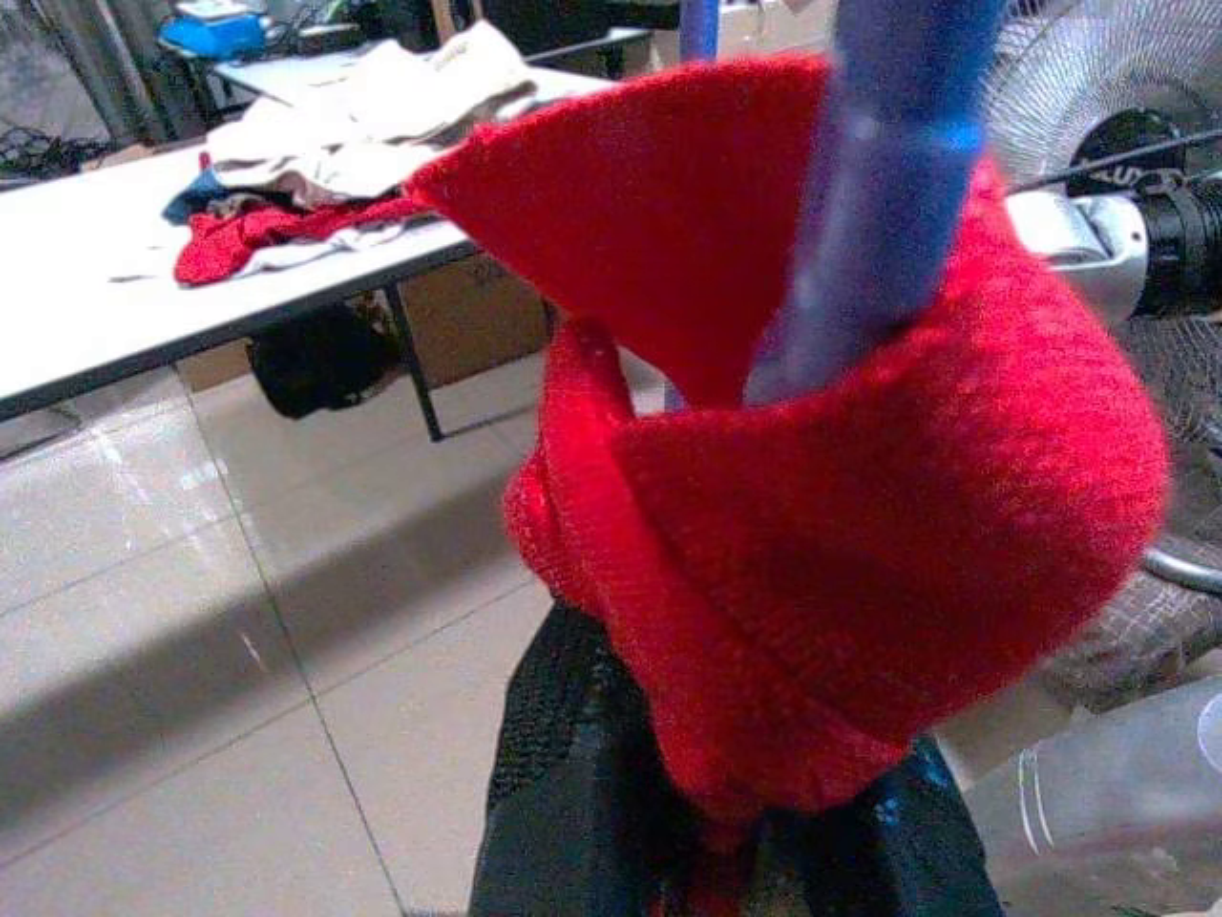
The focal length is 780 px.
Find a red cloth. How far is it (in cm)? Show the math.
Position in the image: (821, 572)
Opposite edges: (584, 99), (983, 693)
Span in pixels = √((983 - 584)² + (693 - 99)²) = 716 px
True span ≈ 5.2 cm
Distance from the camera = focal length · true span / span in pixels = 780 · 5.2 / 716 = 5.7 cm
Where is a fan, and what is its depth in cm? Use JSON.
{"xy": [1093, 81], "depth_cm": 60.7}
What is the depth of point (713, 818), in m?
0.064
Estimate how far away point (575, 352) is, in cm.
6.6
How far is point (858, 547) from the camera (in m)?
0.052
